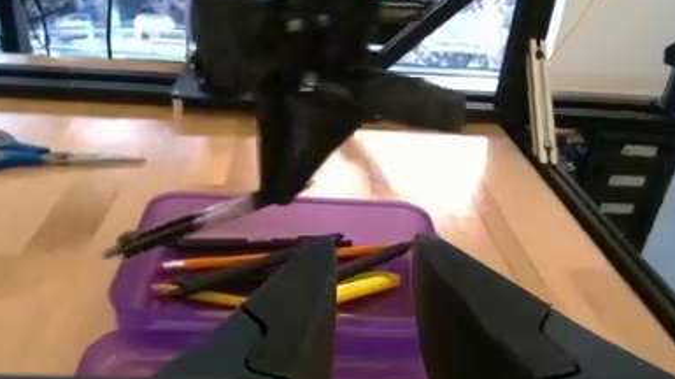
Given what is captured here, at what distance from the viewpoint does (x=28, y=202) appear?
0.481m

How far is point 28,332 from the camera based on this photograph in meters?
0.354

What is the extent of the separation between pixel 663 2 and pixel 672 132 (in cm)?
274.6

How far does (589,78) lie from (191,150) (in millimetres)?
3069

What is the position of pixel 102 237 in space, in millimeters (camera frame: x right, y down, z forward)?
(-189, 39, 447)

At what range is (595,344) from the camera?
0.218 ft

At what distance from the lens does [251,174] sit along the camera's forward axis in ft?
1.869

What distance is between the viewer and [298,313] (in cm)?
7.3

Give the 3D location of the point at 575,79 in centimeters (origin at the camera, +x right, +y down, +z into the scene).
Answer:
(131.7, -61.1, 319.5)

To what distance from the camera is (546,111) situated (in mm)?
672

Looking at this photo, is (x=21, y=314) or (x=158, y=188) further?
(x=158, y=188)

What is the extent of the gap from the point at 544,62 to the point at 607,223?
23.2cm

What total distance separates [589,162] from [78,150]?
0.635 metres

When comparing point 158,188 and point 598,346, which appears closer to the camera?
point 598,346

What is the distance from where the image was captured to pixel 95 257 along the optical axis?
1.399 feet

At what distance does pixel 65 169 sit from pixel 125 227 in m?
0.125

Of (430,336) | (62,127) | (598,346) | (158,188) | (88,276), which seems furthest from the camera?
(62,127)

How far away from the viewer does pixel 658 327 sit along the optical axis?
428 mm

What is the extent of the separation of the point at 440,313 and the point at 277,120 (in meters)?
0.248

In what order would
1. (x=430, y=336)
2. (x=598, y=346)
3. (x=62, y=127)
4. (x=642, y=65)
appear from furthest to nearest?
(x=642, y=65) > (x=62, y=127) > (x=430, y=336) > (x=598, y=346)

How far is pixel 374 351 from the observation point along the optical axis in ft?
1.190

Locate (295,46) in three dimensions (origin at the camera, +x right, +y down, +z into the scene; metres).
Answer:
(-0.022, -0.074, 0.289)

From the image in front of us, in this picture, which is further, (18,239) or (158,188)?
(158,188)
